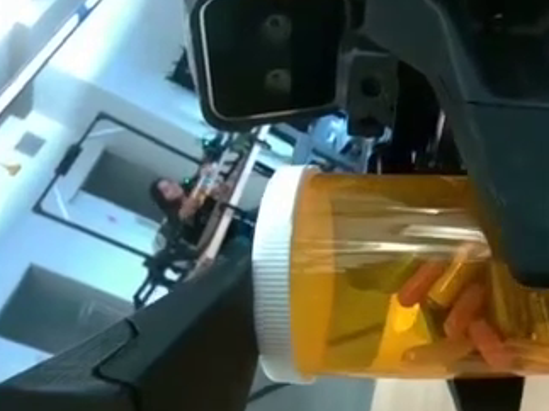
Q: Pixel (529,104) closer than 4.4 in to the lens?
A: Yes.
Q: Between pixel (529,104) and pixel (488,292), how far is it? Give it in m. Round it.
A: 0.03 m.
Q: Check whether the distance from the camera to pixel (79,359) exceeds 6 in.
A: No.
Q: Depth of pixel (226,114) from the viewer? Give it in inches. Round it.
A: 7 in.
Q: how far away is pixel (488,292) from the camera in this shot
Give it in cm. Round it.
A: 9 cm.
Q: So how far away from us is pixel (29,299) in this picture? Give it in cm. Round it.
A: 449 cm.
